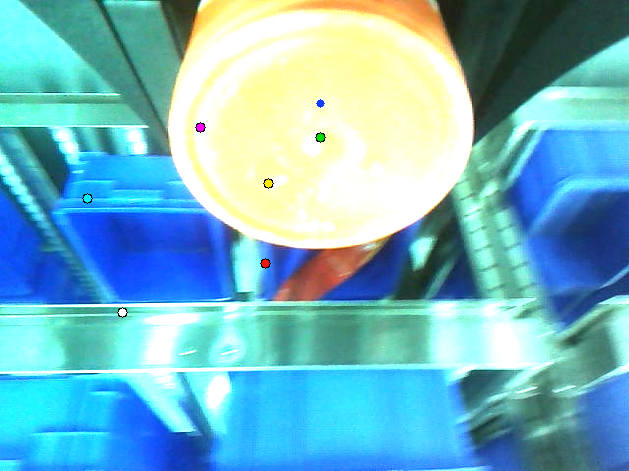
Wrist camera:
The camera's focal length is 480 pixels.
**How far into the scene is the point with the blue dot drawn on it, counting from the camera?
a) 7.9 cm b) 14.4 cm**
a)

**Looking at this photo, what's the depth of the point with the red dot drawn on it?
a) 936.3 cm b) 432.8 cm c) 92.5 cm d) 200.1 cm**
c)

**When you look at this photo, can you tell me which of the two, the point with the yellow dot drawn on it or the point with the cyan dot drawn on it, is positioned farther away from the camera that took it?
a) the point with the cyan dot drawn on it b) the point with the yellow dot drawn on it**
a)

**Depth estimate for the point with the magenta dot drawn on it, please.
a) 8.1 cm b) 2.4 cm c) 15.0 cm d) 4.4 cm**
a)

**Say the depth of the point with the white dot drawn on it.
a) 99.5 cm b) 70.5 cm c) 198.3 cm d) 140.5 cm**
b)

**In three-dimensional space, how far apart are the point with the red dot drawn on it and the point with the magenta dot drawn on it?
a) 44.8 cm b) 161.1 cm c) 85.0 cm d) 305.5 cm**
c)

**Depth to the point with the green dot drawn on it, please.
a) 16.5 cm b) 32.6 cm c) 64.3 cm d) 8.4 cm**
d)

